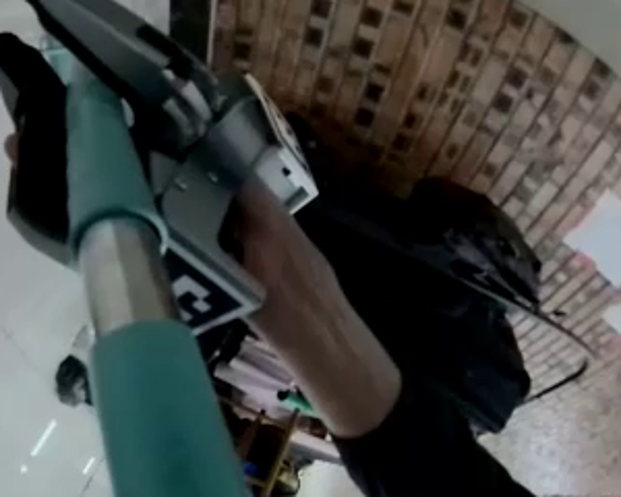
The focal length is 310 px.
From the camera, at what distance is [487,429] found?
28.58 inches

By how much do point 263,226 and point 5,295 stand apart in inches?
23.35

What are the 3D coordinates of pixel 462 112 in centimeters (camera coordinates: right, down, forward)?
(32.0, -29.2, 68.5)

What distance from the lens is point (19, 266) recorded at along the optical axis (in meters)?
0.45

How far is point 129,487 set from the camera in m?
0.05

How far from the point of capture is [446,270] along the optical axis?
65.5 cm

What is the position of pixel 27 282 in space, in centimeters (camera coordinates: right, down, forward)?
(-55.5, 2.6, 47.0)

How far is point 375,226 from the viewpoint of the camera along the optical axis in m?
0.62

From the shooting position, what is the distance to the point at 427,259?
64.2 centimetres

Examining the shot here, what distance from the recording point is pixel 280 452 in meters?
0.99

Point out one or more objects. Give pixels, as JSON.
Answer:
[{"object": "bare forearm", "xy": [326, 317]}, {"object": "brick wall", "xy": [481, 102]}]

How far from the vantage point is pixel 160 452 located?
0.200 feet
